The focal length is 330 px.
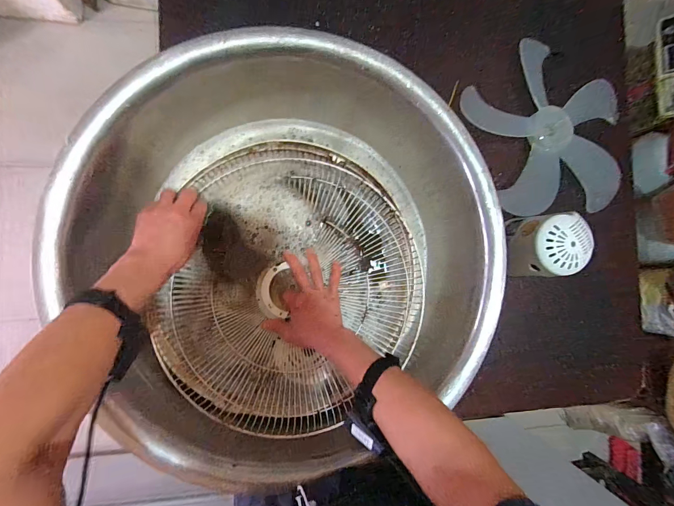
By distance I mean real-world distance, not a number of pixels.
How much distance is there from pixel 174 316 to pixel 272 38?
1.488ft

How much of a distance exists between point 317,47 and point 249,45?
0.302 feet

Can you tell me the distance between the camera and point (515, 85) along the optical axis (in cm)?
63.3

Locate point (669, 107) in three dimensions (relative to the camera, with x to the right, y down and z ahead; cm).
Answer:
(104.1, -45.6, 101.8)

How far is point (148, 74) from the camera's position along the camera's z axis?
42.2 centimetres

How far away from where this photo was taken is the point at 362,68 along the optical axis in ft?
1.549

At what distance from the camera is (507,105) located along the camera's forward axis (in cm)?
64.6

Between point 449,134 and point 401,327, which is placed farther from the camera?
point 401,327

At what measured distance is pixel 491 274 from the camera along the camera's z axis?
474mm

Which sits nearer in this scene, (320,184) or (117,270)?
(117,270)

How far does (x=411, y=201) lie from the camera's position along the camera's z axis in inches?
23.94

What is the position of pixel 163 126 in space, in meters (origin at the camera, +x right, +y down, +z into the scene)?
(-0.350, -0.256, 0.657)

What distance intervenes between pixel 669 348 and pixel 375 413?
1.065 m

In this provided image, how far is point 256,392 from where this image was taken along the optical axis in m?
0.531

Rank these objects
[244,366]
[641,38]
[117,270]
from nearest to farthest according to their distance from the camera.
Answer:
[117,270] < [244,366] < [641,38]

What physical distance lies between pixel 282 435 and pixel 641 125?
151.3cm

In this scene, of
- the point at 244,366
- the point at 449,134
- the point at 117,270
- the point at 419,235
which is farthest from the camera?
the point at 419,235

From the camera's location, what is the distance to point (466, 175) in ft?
1.594

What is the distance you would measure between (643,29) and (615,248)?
904mm

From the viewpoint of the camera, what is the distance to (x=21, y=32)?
1.191 m

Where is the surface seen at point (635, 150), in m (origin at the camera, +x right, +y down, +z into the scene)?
(1.128, -0.389, 1.227)

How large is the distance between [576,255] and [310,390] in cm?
48.6

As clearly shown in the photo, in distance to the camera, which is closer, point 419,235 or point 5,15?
point 419,235
